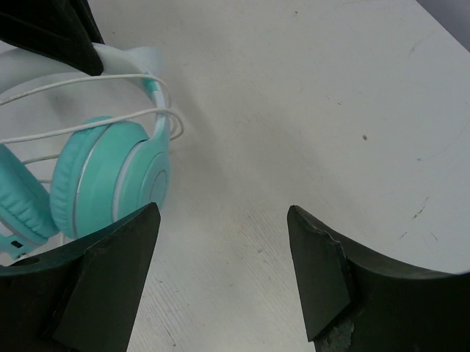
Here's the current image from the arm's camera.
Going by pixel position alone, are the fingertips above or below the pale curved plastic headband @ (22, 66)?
below
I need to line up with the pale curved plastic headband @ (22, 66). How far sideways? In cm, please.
18.4 cm left
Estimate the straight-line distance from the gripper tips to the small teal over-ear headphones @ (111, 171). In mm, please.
73 mm
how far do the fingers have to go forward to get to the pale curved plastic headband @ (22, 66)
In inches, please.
6.1 in
